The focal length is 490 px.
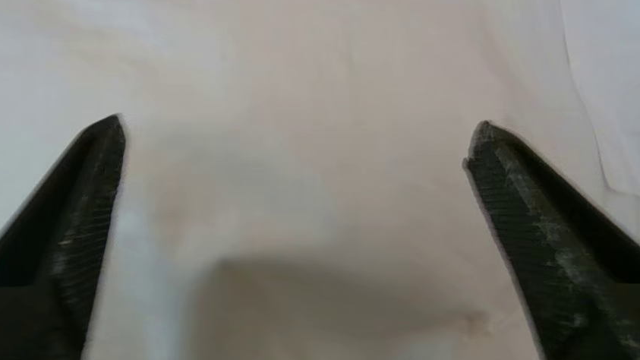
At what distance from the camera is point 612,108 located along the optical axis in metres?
0.282

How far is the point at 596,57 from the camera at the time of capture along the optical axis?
0.295 meters

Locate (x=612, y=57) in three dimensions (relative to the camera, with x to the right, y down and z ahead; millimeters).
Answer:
(167, -71, 294)

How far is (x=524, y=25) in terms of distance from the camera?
313mm

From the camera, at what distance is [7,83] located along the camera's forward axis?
0.669 feet

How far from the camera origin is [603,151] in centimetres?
27.4

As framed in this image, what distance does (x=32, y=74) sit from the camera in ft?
0.685

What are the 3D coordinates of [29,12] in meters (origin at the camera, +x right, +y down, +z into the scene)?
(-0.143, -0.082, 0.222)

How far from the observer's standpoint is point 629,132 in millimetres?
276

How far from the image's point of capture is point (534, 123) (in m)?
0.281

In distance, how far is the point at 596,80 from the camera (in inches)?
11.40
